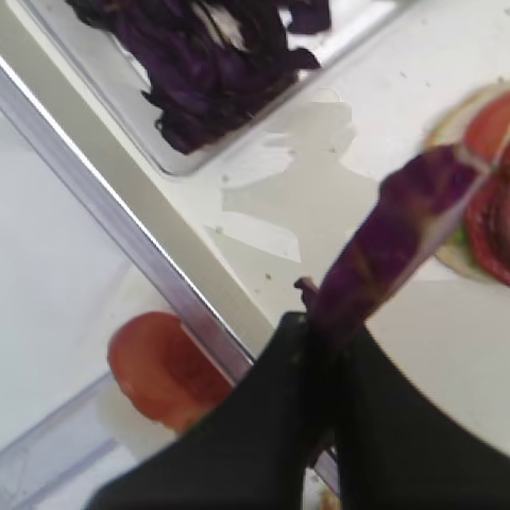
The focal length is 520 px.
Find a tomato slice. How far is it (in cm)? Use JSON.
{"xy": [167, 377], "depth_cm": 20.7}
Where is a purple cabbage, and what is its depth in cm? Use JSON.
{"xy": [217, 58], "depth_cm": 20.6}
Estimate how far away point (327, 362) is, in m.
0.108
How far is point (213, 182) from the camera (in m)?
0.240
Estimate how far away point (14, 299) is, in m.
0.251
